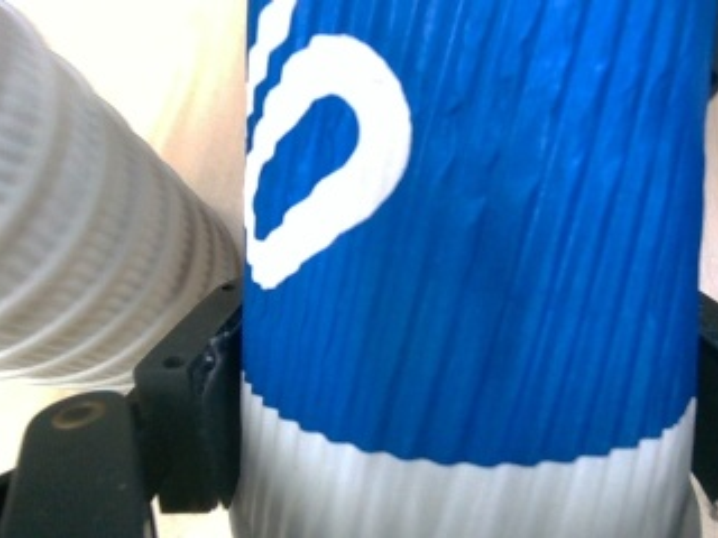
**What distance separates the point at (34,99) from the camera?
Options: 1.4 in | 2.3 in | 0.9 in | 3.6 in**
3.6 in

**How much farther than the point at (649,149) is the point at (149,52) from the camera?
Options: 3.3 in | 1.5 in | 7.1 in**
7.1 in

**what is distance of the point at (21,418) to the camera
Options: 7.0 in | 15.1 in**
7.0 in

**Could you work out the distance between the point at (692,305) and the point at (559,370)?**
0.8 in

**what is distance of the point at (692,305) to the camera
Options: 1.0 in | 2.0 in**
2.0 in

